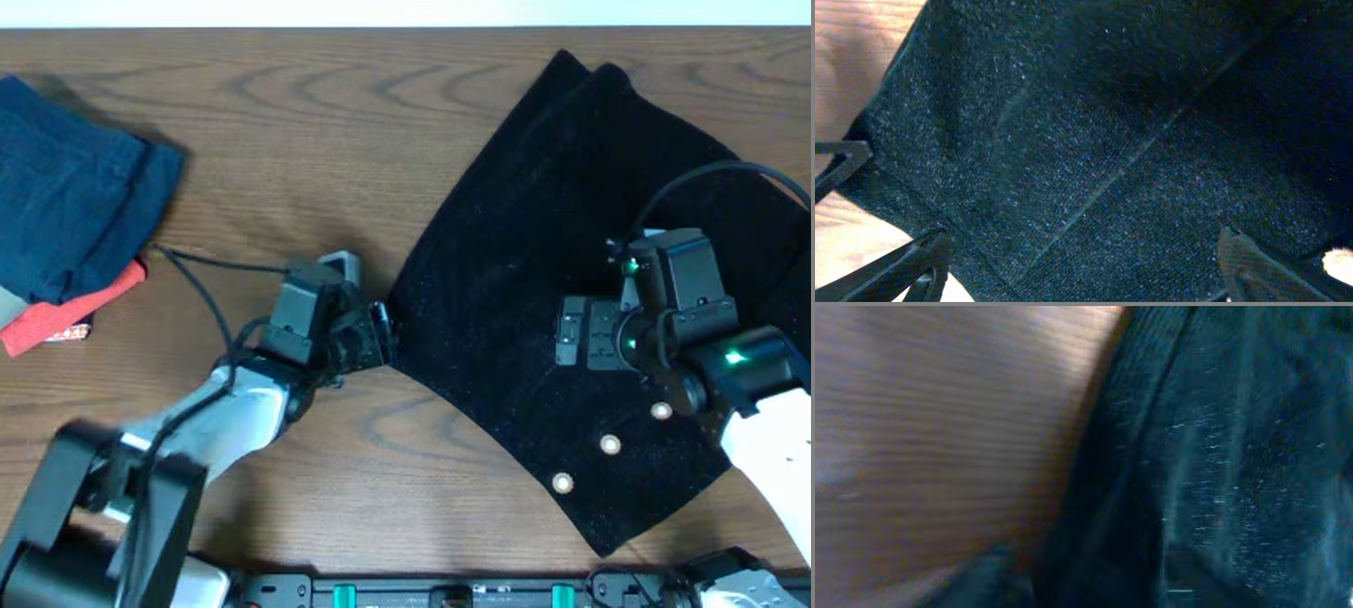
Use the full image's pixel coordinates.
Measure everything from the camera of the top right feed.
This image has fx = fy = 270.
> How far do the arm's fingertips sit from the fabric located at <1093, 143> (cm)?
13.8
